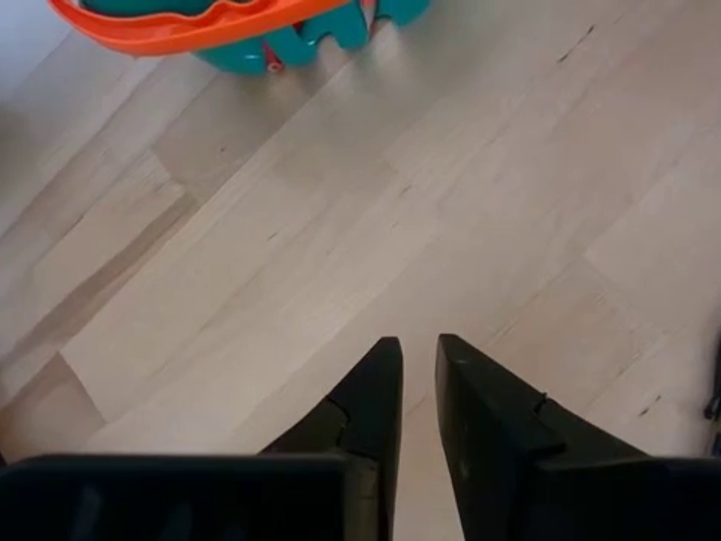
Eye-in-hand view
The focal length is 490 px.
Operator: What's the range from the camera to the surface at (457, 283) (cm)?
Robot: Somewhere near 21.2 centimeters.
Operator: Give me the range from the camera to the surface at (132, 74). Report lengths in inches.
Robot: That's 10.5 inches.
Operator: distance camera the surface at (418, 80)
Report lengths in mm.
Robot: The depth is 230 millimeters.
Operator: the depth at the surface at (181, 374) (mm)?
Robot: 235 millimeters or so.
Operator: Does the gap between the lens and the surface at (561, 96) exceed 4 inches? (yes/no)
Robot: Yes.
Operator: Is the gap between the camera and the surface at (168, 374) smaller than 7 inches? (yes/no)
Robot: No.
